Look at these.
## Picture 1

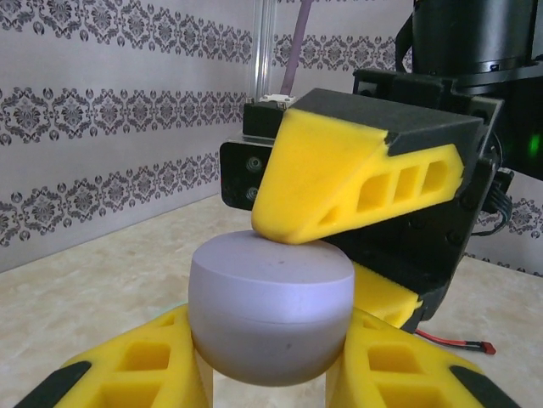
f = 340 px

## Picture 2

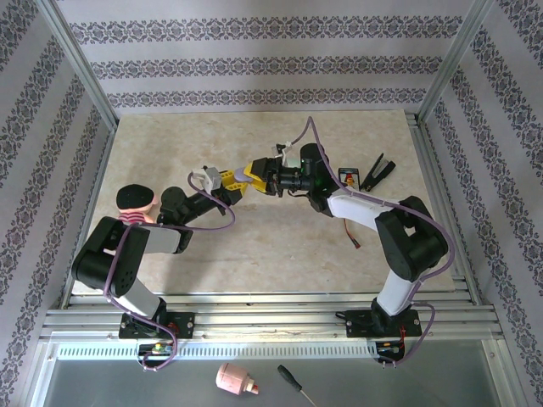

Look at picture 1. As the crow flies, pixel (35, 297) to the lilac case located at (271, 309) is 17.8 inches.
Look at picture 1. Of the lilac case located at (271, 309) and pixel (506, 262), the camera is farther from pixel (506, 262).
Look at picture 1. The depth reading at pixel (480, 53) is 6.3 inches.
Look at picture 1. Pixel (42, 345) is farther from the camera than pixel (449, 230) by 8.1 inches.
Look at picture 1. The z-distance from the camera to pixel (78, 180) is 20.1 inches.
